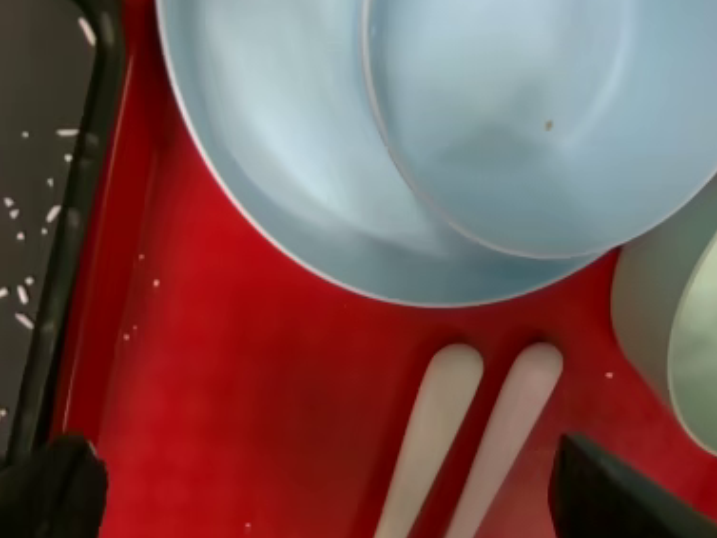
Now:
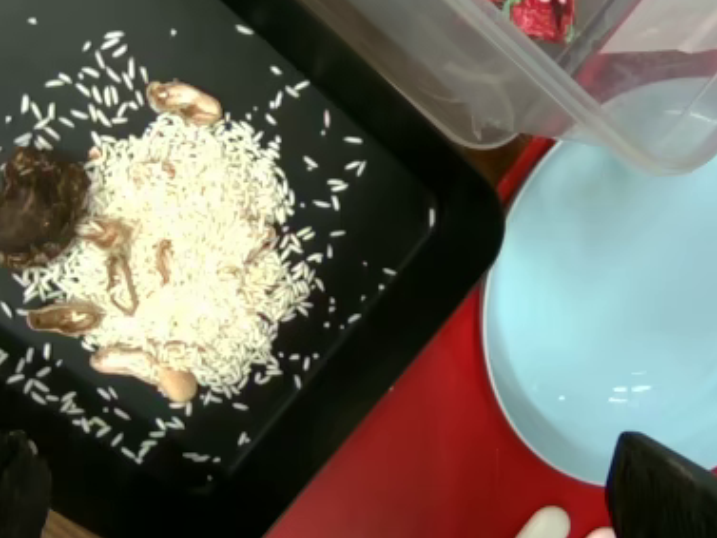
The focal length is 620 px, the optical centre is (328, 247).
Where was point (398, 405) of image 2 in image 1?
[179, 301]
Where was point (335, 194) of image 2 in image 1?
out of view
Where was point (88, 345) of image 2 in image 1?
out of view
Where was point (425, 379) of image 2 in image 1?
[198, 255]
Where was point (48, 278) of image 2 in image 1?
out of view
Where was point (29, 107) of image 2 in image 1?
out of view
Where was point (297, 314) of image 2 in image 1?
out of view
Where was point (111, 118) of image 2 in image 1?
out of view
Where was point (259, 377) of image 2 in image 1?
out of view
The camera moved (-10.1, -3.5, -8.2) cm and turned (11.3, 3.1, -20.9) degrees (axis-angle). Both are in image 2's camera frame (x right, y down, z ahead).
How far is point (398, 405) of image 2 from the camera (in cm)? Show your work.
Same point in image 1: (179, 301)
Lens distortion: small
Corrected for the turn = (179, 301) rotated by (-11.3, -3.1, 20.9) degrees = (106, 360)
Disparity in x = 106 - 398 = -292 px
Pixels from centre = 106 - 328 = -222 px
Depth = (focal length * move right - pixels from centre * move ahead) / disparity = (620 * (-10.1) - (-222) * (-8.2)) / (-292) = (-6262 - 1820.4) / (-292) = -8082.4 / (-292) = 27.7 cm
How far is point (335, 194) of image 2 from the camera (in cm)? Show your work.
Same point in image 1: out of view, so can't triangulate
Depth ≈ 25.1 cm
